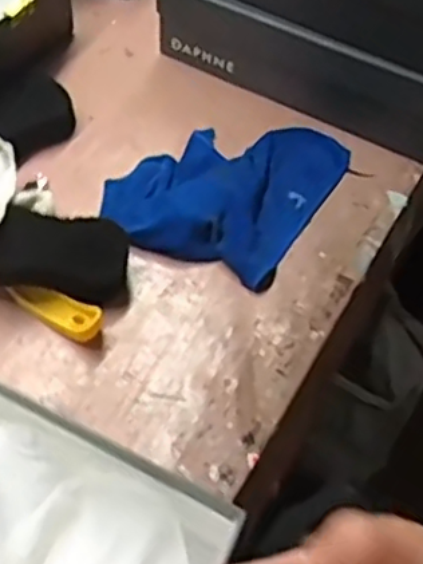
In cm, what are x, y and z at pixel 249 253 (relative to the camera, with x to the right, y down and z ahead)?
(3.0, -2.4, 64.2)

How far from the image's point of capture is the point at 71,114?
0.727m

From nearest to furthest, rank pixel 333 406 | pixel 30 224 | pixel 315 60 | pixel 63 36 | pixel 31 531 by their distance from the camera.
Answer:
1. pixel 31 531
2. pixel 30 224
3. pixel 315 60
4. pixel 63 36
5. pixel 333 406

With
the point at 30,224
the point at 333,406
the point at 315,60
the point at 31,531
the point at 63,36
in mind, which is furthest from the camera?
the point at 333,406

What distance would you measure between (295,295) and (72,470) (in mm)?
221

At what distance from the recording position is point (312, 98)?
72.6 cm

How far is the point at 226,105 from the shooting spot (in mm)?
762

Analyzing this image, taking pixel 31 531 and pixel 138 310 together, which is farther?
pixel 138 310

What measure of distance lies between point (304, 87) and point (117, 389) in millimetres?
329

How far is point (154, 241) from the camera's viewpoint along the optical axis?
2.104ft

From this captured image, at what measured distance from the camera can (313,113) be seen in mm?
741

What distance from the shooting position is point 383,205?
27.44 inches

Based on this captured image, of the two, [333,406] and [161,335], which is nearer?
[161,335]

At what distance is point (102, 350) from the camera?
0.614 m

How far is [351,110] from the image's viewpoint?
713 millimetres

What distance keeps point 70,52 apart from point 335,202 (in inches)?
12.28

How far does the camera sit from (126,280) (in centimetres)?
64.0

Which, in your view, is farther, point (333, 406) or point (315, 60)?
point (333, 406)

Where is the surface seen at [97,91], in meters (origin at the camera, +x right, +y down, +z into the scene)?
(-0.113, -0.187, 0.751)

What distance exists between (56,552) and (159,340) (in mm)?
170

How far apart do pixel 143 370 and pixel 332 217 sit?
216 millimetres

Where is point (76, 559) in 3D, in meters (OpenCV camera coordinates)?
(-0.084, 0.168, 0.513)

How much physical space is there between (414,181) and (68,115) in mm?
325
